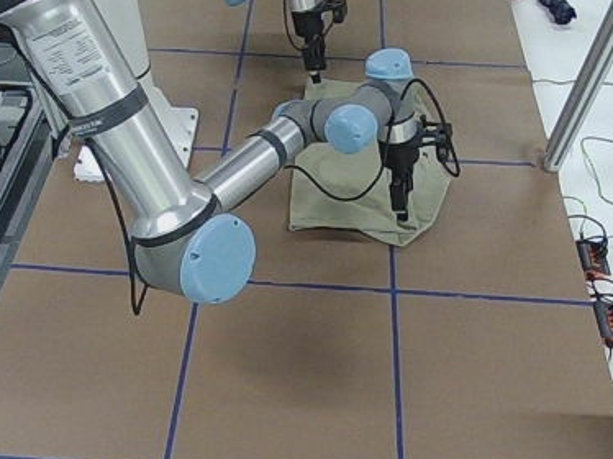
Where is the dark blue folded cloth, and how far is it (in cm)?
(554, 0), 202.6 cm
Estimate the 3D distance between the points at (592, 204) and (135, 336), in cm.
117.3
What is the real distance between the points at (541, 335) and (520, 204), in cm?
35.9
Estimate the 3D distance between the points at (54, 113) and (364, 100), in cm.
77.9
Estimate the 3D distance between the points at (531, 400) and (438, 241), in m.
0.40
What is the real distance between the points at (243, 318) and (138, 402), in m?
0.26
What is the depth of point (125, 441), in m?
1.05
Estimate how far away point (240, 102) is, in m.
1.59
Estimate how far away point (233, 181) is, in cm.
96.0
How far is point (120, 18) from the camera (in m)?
1.16
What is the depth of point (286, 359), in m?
1.15
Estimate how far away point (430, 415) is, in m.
1.08
